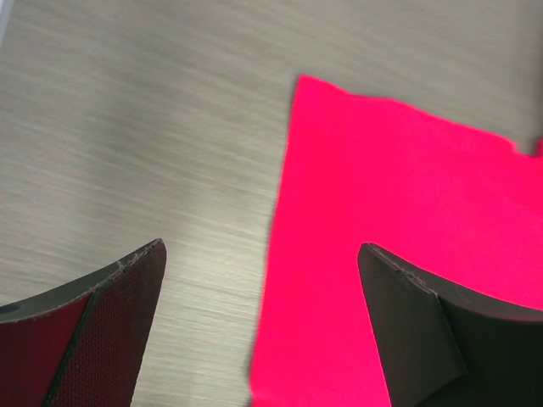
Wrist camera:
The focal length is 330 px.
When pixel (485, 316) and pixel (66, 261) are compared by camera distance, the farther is pixel (66, 261).
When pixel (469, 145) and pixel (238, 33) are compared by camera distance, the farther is pixel (469, 145).
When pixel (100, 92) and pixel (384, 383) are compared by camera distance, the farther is pixel (384, 383).
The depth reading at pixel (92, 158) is 328 mm.
